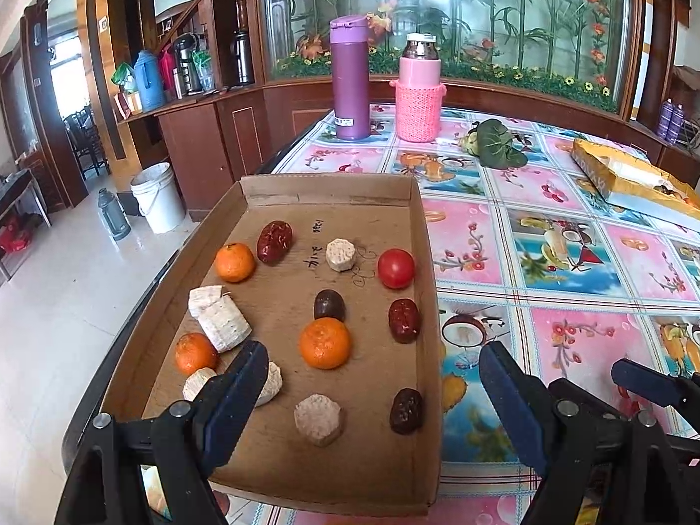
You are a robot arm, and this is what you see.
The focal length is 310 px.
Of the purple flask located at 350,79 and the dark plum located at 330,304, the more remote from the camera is the purple flask.
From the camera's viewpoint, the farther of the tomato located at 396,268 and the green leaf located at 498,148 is the green leaf.
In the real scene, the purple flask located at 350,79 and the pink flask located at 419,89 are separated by 0.12 meters, point to point.
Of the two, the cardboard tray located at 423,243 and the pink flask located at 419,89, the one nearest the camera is the cardboard tray.
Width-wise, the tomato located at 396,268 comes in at 0.03 meters.
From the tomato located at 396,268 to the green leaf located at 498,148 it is 0.31 meters.
